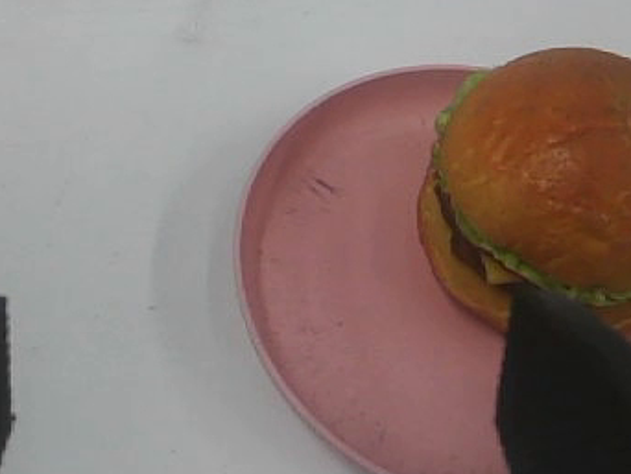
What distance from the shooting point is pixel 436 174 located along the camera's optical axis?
37.4cm

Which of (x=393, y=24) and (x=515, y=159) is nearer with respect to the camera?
(x=515, y=159)

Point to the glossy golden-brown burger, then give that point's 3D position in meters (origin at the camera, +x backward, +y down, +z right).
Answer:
[574, 183], at (-0.326, -0.019, 0.089)

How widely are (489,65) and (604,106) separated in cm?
17.5

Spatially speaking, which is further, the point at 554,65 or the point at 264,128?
the point at 264,128

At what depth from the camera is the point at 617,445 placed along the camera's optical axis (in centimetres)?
9.5

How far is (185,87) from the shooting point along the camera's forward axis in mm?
471

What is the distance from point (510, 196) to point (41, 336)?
0.200 metres

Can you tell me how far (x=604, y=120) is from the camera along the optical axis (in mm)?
325

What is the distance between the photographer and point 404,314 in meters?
0.401

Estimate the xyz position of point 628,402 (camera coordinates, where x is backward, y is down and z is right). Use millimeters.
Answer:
(-93, 15, 30)

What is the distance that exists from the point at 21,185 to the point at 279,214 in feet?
0.408

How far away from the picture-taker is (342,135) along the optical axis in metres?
0.440

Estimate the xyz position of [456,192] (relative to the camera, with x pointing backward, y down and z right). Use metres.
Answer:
(-0.351, -0.017, 0.053)

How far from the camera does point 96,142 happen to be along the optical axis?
1.467 feet

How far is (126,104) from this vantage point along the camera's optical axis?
0.462 meters

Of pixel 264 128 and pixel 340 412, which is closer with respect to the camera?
pixel 340 412

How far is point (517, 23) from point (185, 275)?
0.244 m
